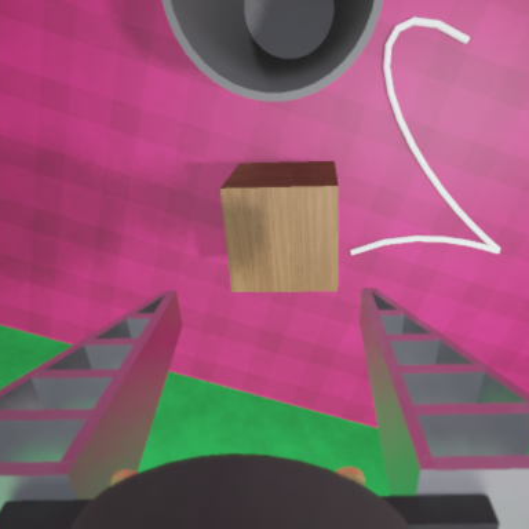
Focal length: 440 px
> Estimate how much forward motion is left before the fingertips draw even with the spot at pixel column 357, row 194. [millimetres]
Around 143 mm
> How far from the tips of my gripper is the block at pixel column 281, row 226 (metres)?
Around 0.087 m
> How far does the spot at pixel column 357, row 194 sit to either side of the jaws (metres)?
Right: 0.048 m
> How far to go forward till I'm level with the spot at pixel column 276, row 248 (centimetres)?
Around 8.6 cm
